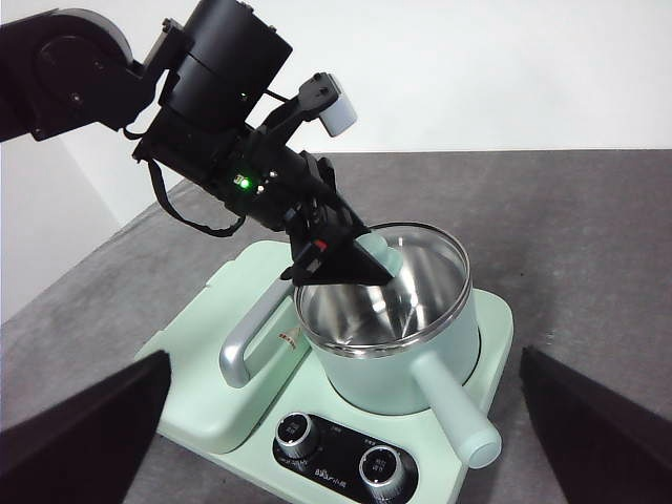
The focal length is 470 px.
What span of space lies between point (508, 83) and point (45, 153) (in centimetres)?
127.2

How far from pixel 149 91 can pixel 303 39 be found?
613mm

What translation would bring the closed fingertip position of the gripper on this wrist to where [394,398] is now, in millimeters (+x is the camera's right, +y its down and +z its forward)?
(40, 94, 271)

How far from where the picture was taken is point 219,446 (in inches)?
16.56

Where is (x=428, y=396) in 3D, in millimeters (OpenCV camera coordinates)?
(63, 109, 353)

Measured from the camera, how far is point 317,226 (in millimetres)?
347

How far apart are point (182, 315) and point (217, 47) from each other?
1.134 feet

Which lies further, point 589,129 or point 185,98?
point 589,129

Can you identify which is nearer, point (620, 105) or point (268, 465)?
point (268, 465)

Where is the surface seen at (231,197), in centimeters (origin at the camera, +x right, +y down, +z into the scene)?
(-8.1, -3.8, 33.8)

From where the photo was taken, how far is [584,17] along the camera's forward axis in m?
0.630

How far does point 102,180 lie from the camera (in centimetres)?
144.7

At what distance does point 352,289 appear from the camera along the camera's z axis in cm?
43.4

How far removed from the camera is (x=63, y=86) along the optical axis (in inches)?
11.16

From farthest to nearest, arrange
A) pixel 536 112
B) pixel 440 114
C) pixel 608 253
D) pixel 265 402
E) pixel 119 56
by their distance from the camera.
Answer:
pixel 440 114 > pixel 536 112 > pixel 608 253 > pixel 265 402 > pixel 119 56

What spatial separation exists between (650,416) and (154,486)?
20.30 inches

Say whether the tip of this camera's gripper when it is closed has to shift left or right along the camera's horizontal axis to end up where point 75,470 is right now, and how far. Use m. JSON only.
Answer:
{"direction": "left", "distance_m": 0.050}

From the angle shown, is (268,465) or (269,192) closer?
(269,192)

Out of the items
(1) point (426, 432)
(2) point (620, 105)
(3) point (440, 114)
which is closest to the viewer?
(1) point (426, 432)

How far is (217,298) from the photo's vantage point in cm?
55.5

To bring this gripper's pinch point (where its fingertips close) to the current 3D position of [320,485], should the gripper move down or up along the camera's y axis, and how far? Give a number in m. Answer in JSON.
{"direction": "down", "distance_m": 0.158}

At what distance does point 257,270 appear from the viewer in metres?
0.575

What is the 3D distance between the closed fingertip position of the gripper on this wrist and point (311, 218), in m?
0.237

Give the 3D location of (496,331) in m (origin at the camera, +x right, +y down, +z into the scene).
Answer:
(0.143, 0.076, 0.449)

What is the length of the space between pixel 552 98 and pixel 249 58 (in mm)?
570

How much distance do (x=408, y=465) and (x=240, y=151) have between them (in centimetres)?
26.8

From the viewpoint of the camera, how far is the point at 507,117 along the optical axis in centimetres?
76.6
